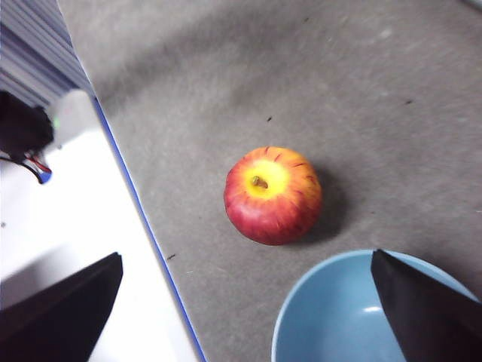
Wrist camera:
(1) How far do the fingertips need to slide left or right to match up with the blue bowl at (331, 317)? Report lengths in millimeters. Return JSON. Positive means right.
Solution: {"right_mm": 57}
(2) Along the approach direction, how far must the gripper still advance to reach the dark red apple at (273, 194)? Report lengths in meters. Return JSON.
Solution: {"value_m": 0.110}
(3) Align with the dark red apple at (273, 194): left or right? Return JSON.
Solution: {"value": "right"}
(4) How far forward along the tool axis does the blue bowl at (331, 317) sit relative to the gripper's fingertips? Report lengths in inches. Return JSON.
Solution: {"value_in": 3.2}
